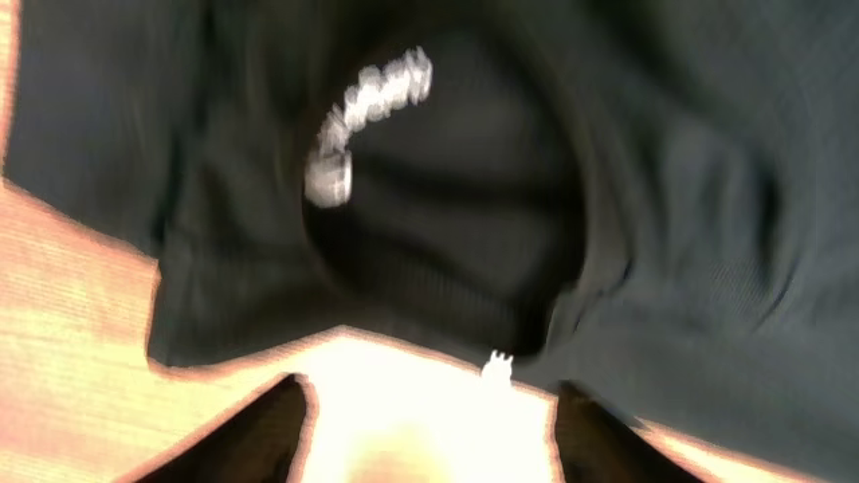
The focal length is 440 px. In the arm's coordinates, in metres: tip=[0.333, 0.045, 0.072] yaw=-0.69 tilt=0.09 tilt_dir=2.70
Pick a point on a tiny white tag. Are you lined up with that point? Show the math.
Tiny white tag: at (499, 362)
Going straight down, the gripper lands at: (446, 240)
Gap right in the picture: about 0.025 m
Gap up in the picture: about -0.054 m
Picture right, in the arm's axes = (cos(yaw), sin(yaw)) = (cos(-0.69), sin(-0.69)) = (0.771, -0.637)
Picture up, in the arm's axes = (-sin(yaw), cos(yaw)) = (0.637, 0.771)
Move = gap right * picture right + gap up * picture up = 0.025 * (0.771, -0.637) + (-0.054) * (0.637, 0.771) = (-0.015, -0.058) m
Goal = tip + move = (0.333, 0.045) + (-0.015, -0.058) = (0.318, -0.013) m
Distance to move = sqrt((-0.015)^2 + (-0.058)^2) = 0.060 m
Lined up (within 0.02 m)? 0.060 >= 0.02, so no
